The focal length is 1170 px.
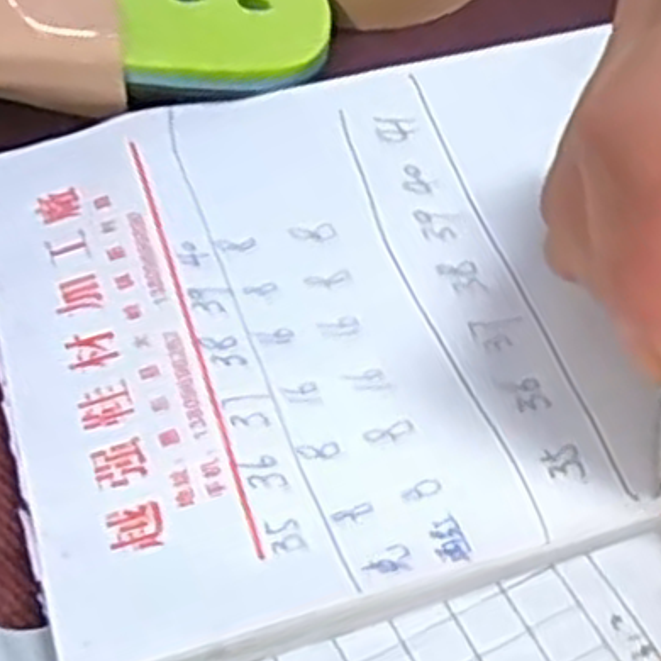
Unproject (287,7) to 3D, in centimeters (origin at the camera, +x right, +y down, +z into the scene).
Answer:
(-1.0, -7.8, 28.7)

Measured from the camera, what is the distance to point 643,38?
196mm

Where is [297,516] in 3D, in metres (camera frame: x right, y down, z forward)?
(-0.006, 0.033, 0.207)

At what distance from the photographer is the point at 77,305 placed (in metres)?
0.237

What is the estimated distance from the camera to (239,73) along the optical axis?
267 mm

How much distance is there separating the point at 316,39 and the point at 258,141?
0.032 m

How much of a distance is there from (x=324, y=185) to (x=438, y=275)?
0.034 m

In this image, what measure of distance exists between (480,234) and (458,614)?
0.085 metres

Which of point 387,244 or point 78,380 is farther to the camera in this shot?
point 387,244

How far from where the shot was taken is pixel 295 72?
0.275 meters

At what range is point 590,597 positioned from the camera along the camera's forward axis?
0.203 m

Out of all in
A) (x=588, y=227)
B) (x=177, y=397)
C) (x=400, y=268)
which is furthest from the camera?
(x=400, y=268)

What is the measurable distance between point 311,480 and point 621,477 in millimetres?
57

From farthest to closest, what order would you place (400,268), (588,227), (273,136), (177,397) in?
(273,136)
(400,268)
(177,397)
(588,227)

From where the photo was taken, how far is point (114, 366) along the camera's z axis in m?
0.227

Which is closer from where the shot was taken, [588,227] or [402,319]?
[588,227]

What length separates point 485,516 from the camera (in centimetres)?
20.6

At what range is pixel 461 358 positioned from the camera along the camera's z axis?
22.9 cm

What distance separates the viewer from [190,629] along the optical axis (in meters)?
0.191

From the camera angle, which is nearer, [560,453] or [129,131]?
[560,453]

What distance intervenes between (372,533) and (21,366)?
0.075 m

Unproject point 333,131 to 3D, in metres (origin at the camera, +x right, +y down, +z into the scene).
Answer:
(0.001, -0.045, 0.268)

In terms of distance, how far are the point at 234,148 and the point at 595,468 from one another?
11.0 cm
